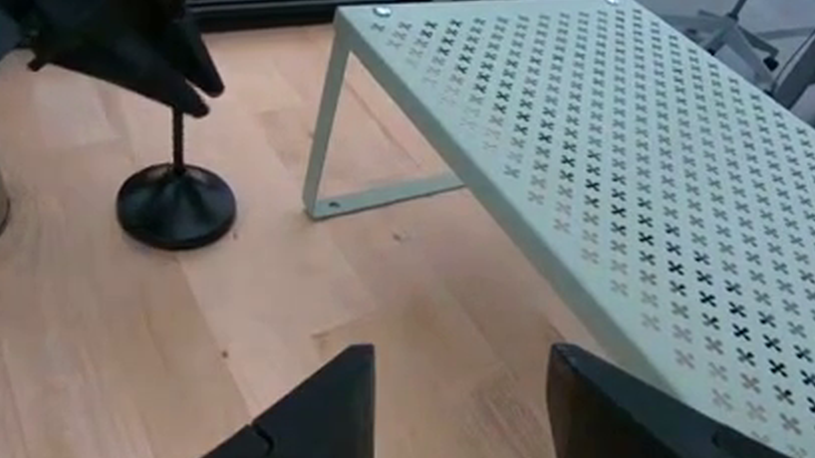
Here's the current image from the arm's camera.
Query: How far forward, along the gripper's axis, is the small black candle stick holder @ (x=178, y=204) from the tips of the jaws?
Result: Around 0.259 m to go.
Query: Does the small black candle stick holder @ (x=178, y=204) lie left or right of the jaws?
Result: That's left.
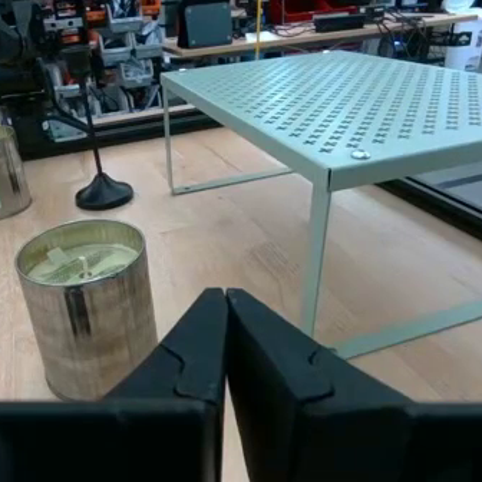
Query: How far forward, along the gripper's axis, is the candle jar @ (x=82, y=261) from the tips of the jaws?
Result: Around 0.165 m to go.
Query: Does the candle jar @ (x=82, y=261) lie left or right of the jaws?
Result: That's left.
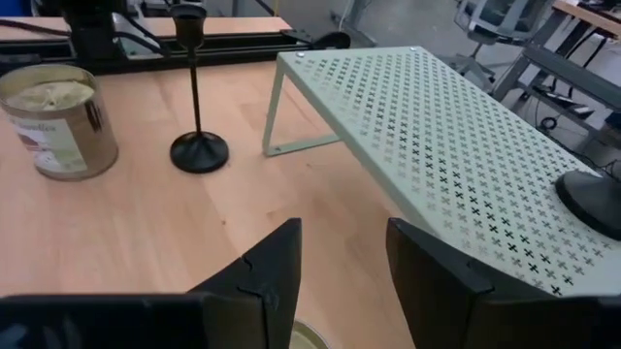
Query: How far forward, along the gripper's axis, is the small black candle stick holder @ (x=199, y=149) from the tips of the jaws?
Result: Around 0.258 m to go.
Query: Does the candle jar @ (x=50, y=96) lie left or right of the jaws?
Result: That's left.
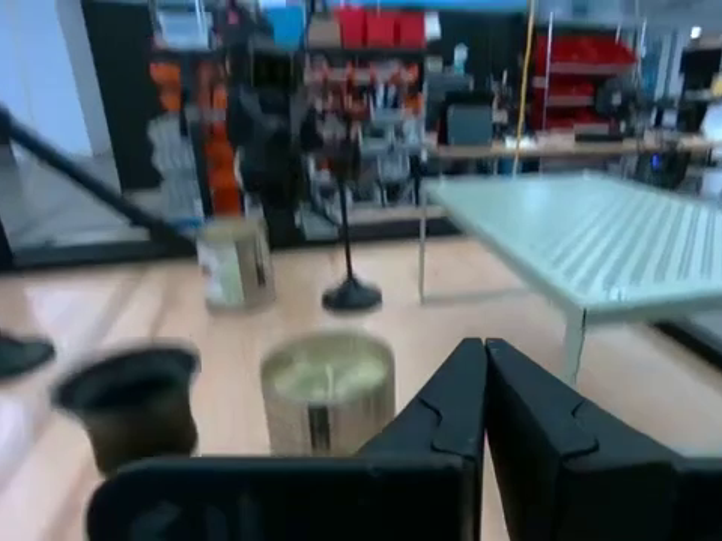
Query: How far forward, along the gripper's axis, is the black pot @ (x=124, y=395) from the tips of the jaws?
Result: Around 0.009 m to go.
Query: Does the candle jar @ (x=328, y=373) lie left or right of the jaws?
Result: That's left.
